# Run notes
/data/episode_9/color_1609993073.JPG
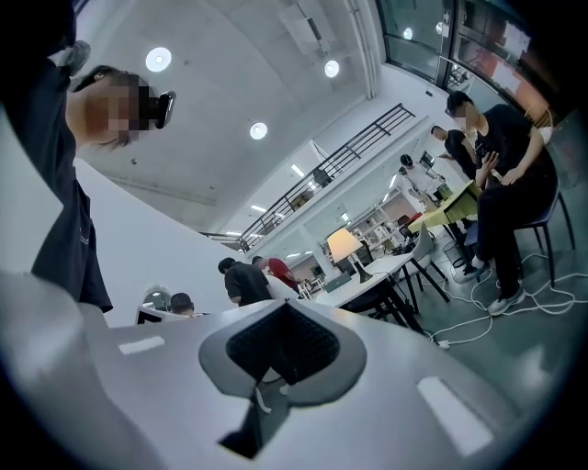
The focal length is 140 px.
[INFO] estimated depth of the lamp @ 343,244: 2.7 ft
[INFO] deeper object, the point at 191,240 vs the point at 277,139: the point at 277,139
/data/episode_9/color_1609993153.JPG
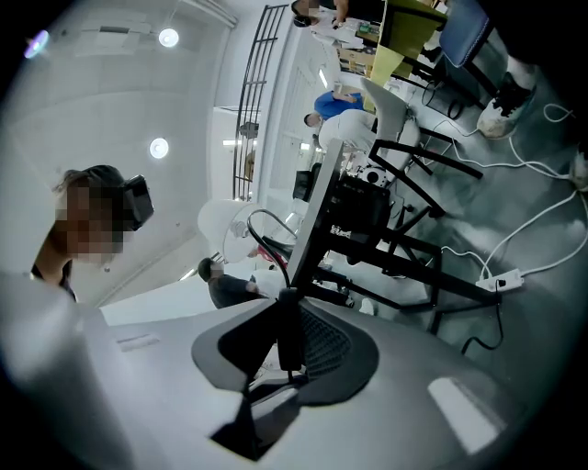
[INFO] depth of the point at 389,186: 5.7 ft
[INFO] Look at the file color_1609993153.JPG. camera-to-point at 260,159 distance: 10.2 ft
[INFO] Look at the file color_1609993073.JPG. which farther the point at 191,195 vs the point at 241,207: the point at 241,207
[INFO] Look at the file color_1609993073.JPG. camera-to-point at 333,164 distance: 13.6 ft
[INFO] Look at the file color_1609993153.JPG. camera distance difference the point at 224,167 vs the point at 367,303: 11.6 ft
